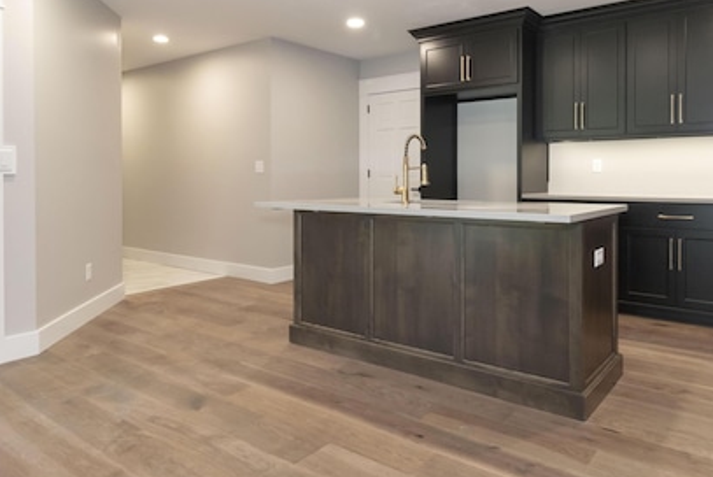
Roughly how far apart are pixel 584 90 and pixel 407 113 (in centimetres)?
208

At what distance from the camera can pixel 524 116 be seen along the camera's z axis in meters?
4.40

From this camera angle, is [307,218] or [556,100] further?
[556,100]

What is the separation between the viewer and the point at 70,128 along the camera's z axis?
12.6 ft

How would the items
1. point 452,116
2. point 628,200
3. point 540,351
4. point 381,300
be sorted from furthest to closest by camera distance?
point 452,116 > point 628,200 > point 381,300 > point 540,351

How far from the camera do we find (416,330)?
2.96 meters

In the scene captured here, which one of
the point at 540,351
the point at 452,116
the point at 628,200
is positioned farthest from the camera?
the point at 452,116

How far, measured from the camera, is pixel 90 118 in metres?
4.10

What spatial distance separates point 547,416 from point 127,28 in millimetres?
4865

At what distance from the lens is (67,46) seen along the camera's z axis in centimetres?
373

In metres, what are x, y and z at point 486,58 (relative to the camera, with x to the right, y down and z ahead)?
(1.17, -1.62, 4.49)

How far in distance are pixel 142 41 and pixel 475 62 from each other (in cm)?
342

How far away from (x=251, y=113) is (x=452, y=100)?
2127 mm

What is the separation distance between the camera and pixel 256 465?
208cm

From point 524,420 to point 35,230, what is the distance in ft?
10.2

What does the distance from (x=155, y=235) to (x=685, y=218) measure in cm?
587

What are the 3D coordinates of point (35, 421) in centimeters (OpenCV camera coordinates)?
(-143, 81, 251)

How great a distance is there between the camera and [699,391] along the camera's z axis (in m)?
2.61

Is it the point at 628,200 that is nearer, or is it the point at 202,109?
the point at 628,200

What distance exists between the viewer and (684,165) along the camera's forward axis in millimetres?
4120

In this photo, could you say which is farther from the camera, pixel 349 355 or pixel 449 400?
pixel 349 355

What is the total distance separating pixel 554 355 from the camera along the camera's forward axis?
96.4 inches

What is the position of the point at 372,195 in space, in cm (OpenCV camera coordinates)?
(21, -53, 627)
